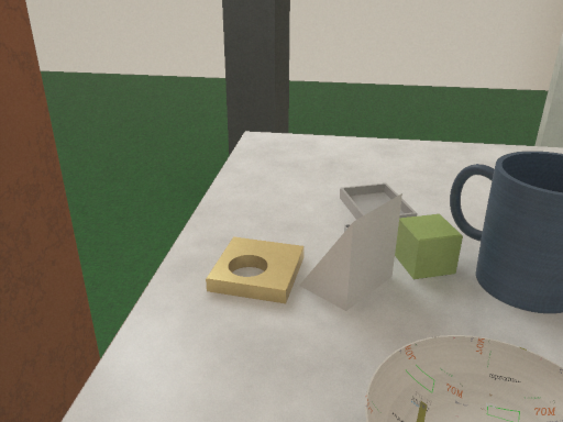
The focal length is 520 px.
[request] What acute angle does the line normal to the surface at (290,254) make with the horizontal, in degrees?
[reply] about 90 degrees
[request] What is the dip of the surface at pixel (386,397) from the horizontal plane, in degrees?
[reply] about 47 degrees
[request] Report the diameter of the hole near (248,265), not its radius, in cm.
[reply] about 4 cm
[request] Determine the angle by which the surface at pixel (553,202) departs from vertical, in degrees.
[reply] about 0 degrees
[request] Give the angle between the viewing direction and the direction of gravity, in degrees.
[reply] about 62 degrees
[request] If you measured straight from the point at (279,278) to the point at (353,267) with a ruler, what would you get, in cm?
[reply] about 7 cm
